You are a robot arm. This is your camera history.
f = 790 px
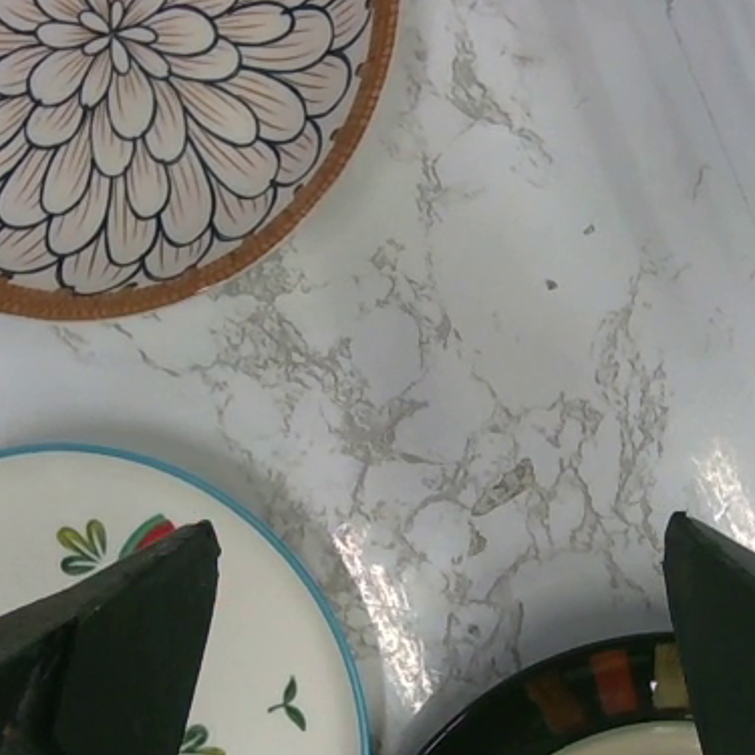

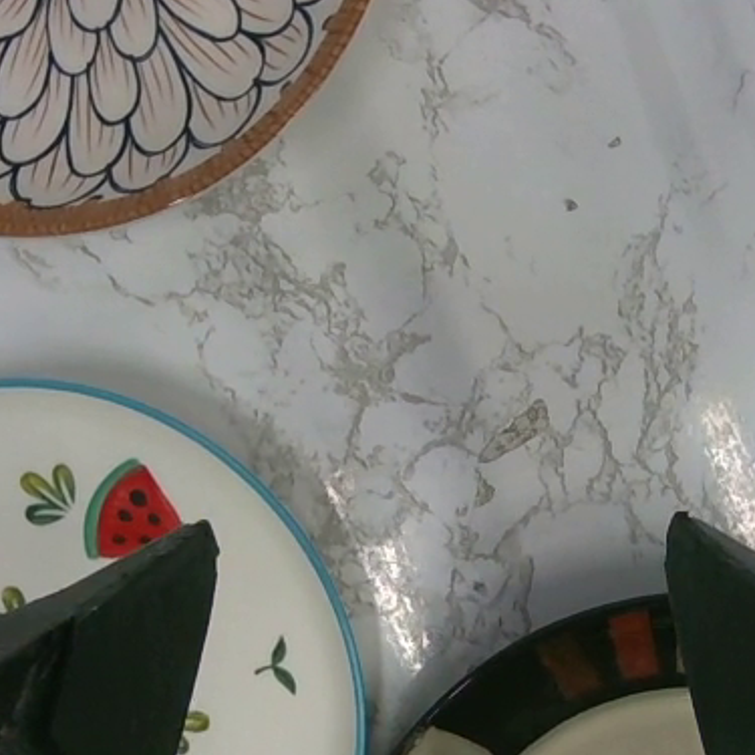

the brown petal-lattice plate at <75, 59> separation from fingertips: 19.3 centimetres
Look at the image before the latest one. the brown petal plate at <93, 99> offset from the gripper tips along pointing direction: 18.1 centimetres
